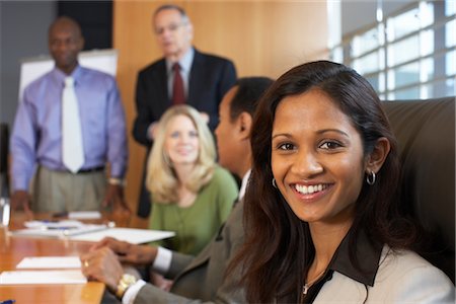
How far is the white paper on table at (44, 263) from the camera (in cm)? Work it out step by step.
Edges: (18, 262), (80, 262)
Physical span ≈ 19.3 cm
Span in the image = 80 - 18 = 62 px
Focal length ≈ 700 px
Distance from the camera = focal length * physical span / span in the image = 700 * 19.3 / 62 = 217.9 cm
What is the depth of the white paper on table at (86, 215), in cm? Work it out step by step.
Edges: (67, 215), (101, 215)
Physical span ≈ 17.0 cm
Span in the image = 101 - 67 = 34 px
Distance from the camera = focal length * physical span / span in the image = 700 * 17.0 / 34 = 350.0 cm
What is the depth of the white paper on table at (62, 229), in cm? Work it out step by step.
Edges: (25, 227), (111, 227)
Physical span ≈ 35.7 cm
Span in the image = 111 - 25 = 86 px
Distance from the camera = focal length * physical span / span in the image = 700 * 35.7 / 86 = 290.6 cm
